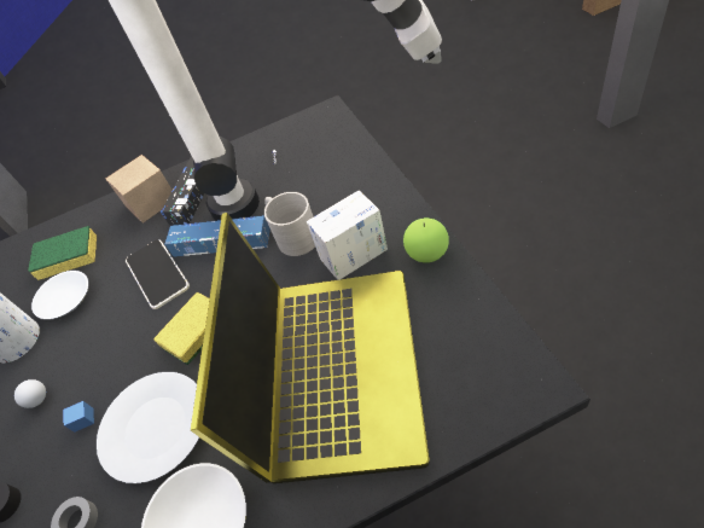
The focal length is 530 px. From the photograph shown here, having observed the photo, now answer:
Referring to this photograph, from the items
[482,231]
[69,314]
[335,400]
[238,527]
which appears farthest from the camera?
[482,231]

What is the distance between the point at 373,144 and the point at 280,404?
568 millimetres

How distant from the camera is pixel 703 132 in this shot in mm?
1868

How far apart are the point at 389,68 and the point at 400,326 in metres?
1.965

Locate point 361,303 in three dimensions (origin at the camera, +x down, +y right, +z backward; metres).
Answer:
(0.062, 0.015, -0.825)

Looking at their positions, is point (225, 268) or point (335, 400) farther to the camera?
point (335, 400)

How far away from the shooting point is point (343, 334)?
2.616 feet

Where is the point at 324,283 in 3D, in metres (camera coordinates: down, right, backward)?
(0.031, -0.045, -0.864)

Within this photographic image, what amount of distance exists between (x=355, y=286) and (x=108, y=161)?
2.012 meters

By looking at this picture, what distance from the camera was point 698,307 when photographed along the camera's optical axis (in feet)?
4.830

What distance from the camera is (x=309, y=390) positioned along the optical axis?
2.456 ft

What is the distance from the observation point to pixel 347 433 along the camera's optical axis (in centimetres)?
70.2

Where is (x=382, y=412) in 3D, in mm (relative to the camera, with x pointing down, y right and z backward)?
(199, 40, -710)

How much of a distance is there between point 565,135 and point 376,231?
142.5cm

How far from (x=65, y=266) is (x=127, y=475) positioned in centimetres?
46.4

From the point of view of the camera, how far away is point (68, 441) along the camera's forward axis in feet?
2.571

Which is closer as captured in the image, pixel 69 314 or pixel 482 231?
pixel 69 314

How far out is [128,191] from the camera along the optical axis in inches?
39.38

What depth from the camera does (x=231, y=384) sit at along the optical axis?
632mm

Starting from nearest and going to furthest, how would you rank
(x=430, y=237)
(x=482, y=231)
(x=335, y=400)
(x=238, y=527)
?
(x=238, y=527), (x=335, y=400), (x=430, y=237), (x=482, y=231)

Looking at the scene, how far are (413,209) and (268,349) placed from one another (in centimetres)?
36.4

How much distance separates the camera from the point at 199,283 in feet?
3.050
